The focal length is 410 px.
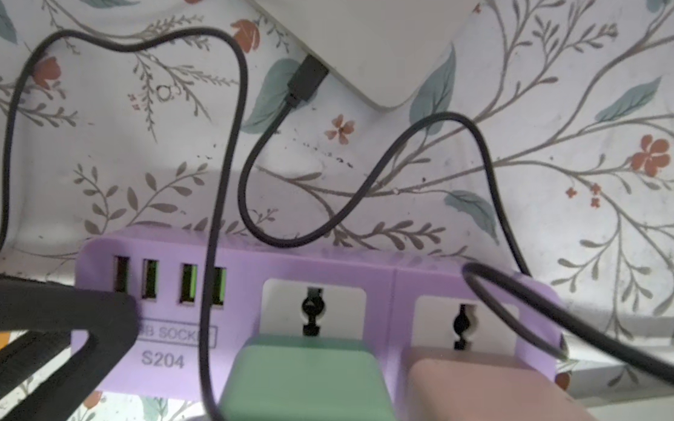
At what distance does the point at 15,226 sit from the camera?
150 millimetres

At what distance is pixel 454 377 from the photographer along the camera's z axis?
118mm

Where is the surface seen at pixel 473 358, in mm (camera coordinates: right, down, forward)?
(43, 44, 133)

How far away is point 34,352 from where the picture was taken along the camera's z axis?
120 millimetres

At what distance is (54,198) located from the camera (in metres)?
0.151

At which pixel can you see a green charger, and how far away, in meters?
(306, 400), 0.088 meters

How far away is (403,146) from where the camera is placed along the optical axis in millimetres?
165

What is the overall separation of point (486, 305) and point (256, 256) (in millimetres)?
76

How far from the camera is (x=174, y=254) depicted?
0.425 ft

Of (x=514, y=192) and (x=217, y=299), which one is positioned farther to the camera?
(x=514, y=192)

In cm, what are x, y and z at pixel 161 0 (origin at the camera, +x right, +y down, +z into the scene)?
(-6.7, -7.5, 15.2)

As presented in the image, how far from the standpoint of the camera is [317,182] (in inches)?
6.39

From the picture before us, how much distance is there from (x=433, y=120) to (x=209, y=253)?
98 mm

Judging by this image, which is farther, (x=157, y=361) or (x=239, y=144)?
(x=239, y=144)

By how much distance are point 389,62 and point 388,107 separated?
16 mm

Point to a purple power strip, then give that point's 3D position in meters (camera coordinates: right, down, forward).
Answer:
(381, 274), at (0.014, 0.020, 0.134)

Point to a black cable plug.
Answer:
[306, 79]

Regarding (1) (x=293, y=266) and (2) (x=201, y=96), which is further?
(2) (x=201, y=96)

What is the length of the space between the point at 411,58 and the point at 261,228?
8.4 centimetres

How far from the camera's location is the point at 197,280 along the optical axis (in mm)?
131
